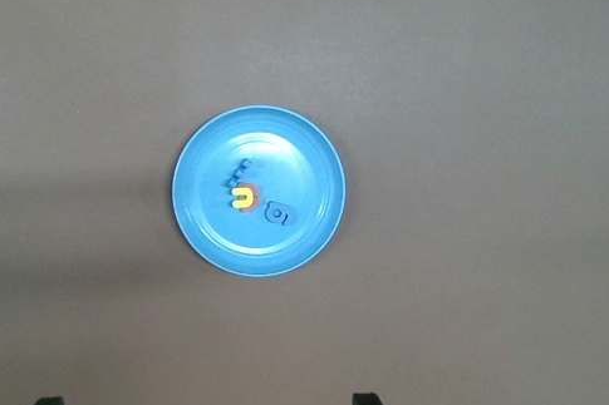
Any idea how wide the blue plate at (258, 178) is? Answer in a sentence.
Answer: My estimate is 19.7 centimetres.
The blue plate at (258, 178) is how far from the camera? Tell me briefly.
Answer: Maybe 57.0 centimetres.
